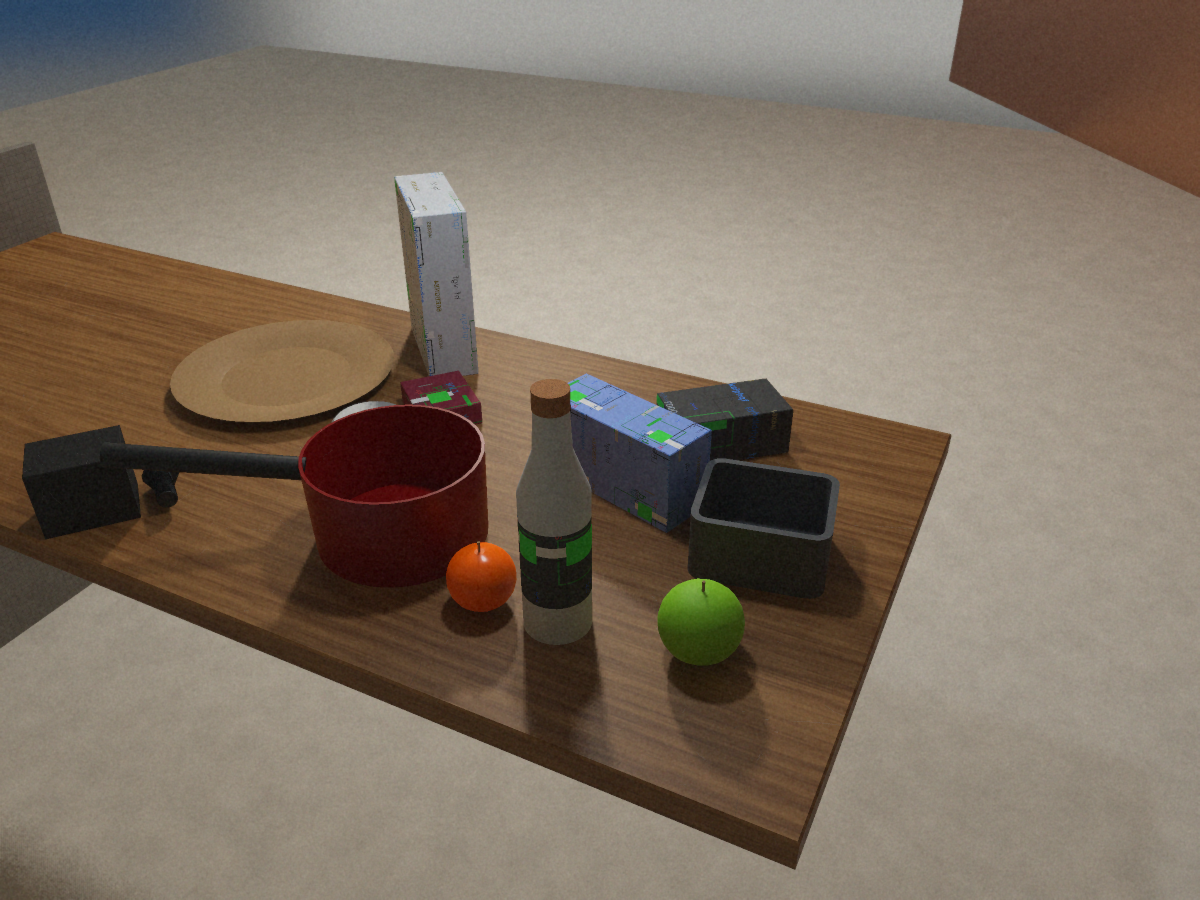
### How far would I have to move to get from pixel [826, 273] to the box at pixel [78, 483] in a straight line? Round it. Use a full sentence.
The 3D distance between pixel [826, 273] and the box at pixel [78, 483] comes to 104 inches.

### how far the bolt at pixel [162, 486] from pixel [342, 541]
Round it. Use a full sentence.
In the real scene, the bolt at pixel [162, 486] and pixel [342, 541] are separated by 10 inches, point to point.

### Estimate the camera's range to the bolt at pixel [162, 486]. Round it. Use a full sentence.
Looking through the camera, the bolt at pixel [162, 486] is about 39 inches away.

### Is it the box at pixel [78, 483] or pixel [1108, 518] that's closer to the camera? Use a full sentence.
In the depth comparison of the box at pixel [78, 483] and pixel [1108, 518], the closer one is the box at pixel [78, 483].

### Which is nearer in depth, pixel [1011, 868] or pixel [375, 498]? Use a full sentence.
Checking pixel [1011, 868] against pixel [375, 498], the one with less depth is pixel [375, 498].

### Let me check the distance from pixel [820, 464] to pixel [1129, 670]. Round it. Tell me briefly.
The straight-line distance between pixel [820, 464] and pixel [1129, 670] is 40 inches.

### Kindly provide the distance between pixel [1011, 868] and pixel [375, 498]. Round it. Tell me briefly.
Pixel [1011, 868] and pixel [375, 498] sit about 41 inches from each other.

